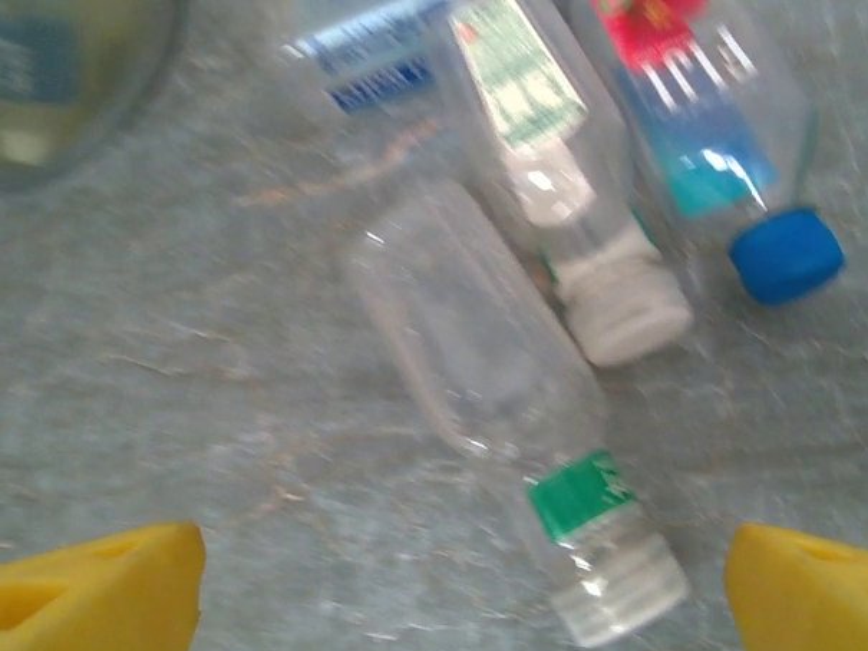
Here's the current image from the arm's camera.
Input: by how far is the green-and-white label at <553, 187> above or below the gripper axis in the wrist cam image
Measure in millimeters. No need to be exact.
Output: Up: 34 mm
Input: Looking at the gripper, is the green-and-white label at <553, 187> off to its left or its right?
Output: Right
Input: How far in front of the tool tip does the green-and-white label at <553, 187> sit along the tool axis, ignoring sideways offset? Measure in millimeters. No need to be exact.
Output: 136 mm
